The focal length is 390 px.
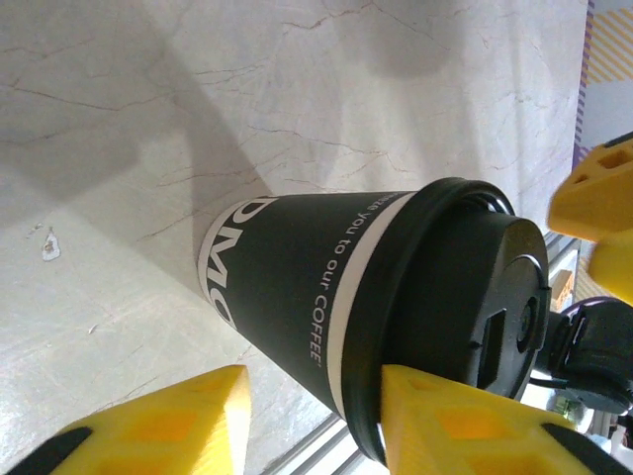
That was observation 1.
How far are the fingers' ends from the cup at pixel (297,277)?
Roughly 31 millimetres.
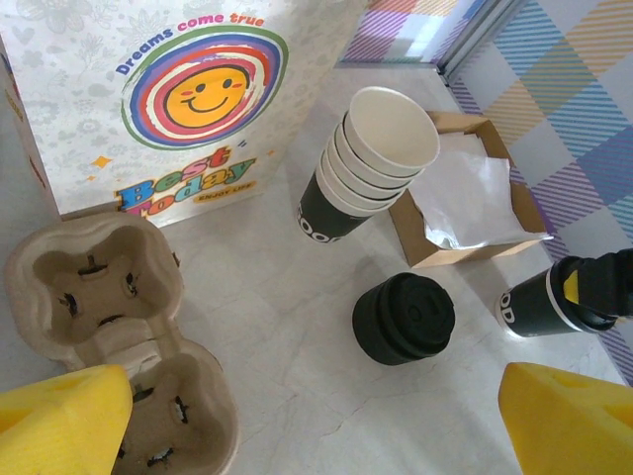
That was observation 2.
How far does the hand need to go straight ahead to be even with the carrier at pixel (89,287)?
Roughly 198 millimetres.
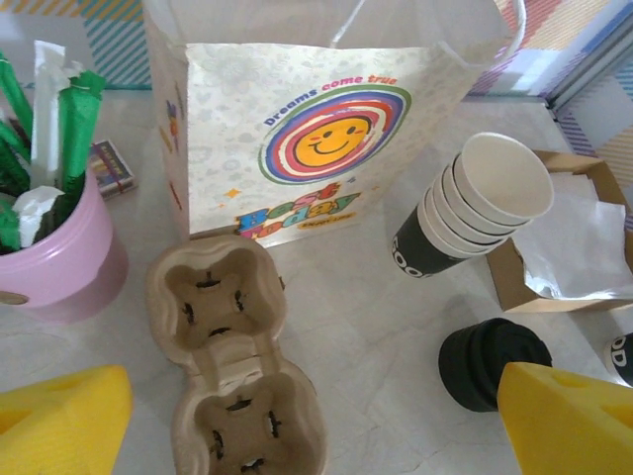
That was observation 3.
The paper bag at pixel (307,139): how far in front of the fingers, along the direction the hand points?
Roughly 204 millimetres.
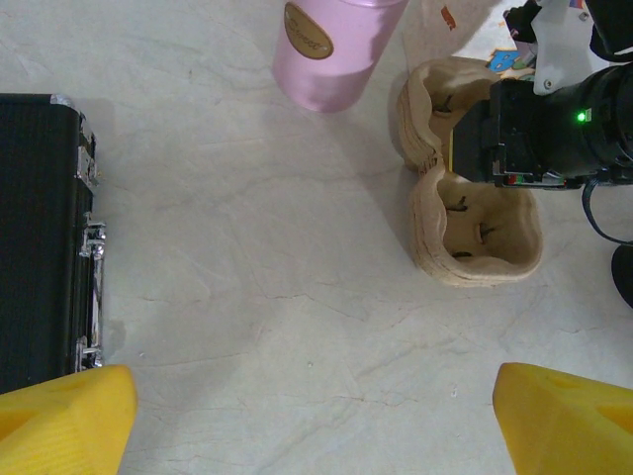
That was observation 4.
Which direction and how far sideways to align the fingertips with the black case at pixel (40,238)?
Left 180 millimetres.
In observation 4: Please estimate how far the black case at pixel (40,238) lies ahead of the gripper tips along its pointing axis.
Roughly 162 millimetres.
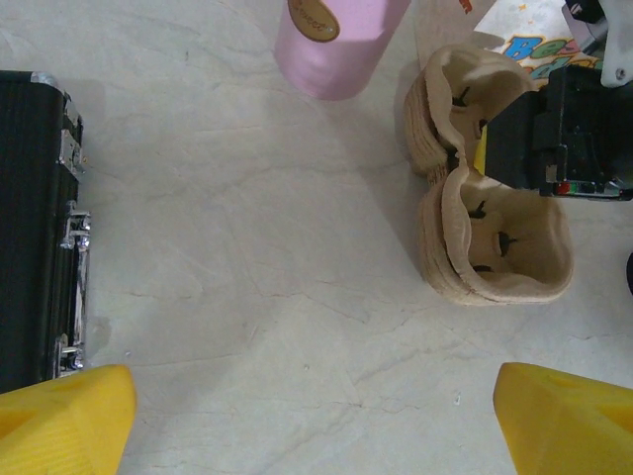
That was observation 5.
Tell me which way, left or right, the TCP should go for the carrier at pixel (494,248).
Right.
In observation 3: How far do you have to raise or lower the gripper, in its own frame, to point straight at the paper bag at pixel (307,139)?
Up 16 millimetres.
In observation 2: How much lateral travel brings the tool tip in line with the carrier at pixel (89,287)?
Left 181 millimetres.
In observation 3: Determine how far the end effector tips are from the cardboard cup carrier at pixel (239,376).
Roughly 223 millimetres.
